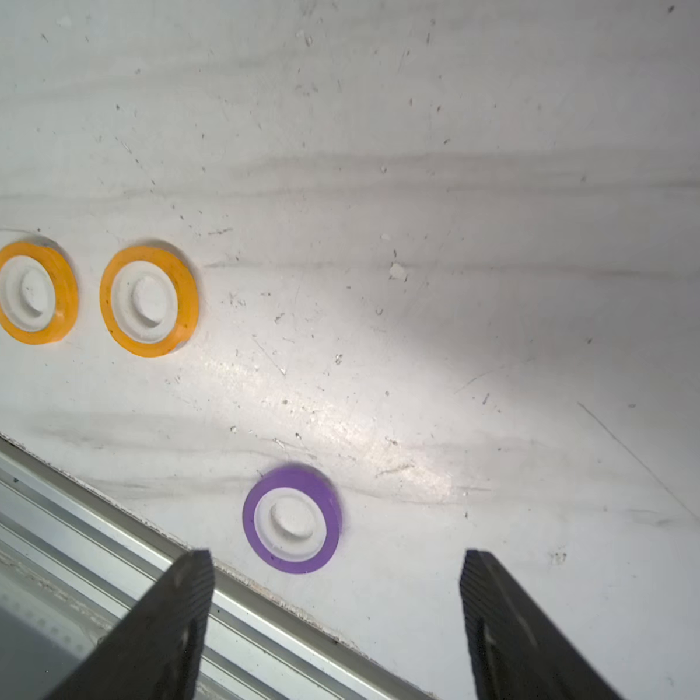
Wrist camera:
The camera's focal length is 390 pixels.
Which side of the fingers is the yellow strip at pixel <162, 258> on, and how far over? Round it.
9 cm left
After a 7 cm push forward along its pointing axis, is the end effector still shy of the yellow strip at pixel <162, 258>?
yes
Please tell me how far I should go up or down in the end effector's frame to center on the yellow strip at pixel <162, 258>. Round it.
4 cm up
